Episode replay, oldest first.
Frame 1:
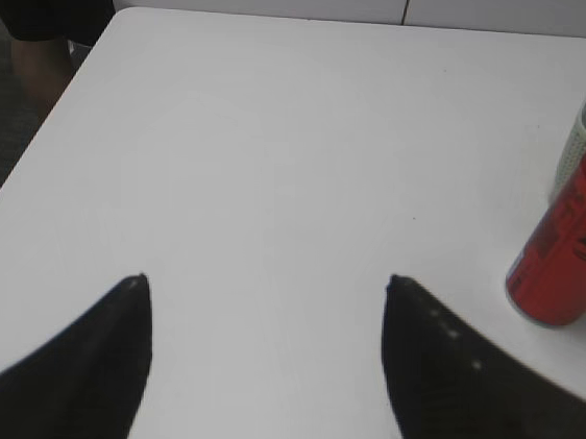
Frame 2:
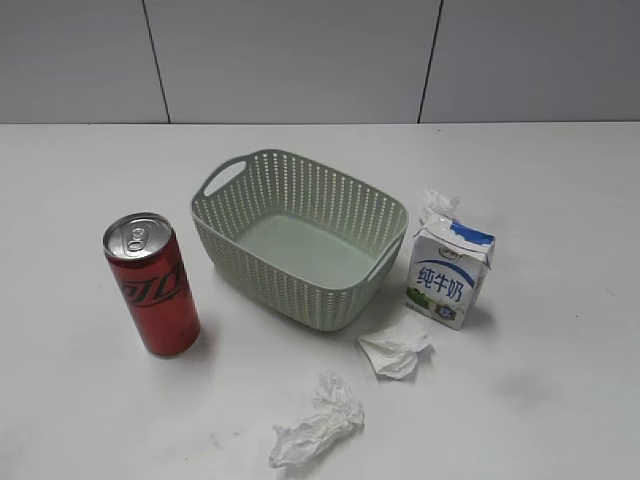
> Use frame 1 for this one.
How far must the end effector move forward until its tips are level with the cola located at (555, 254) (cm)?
19.6 centimeters
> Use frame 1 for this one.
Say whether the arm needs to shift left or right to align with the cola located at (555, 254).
Right
